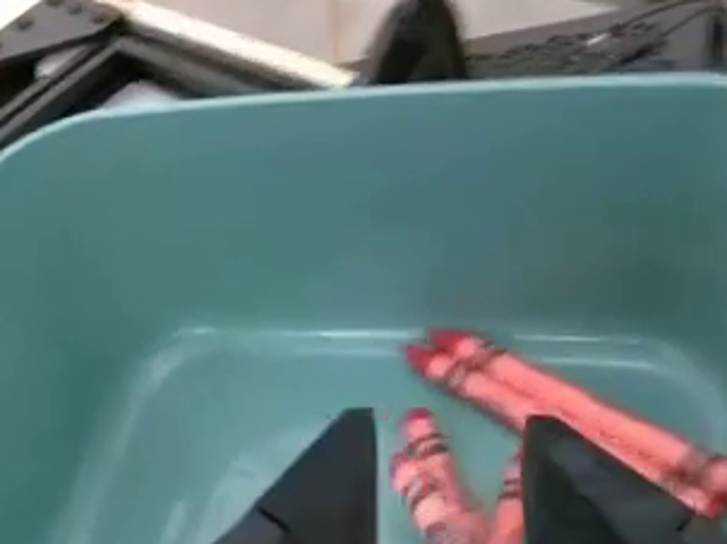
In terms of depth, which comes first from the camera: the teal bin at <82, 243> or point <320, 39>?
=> The teal bin at <82, 243>.
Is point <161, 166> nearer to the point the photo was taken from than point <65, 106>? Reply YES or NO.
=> YES.
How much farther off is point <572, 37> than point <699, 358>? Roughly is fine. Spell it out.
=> Fifty-three centimetres.
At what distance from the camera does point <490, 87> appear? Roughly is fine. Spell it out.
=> Seventeen centimetres.
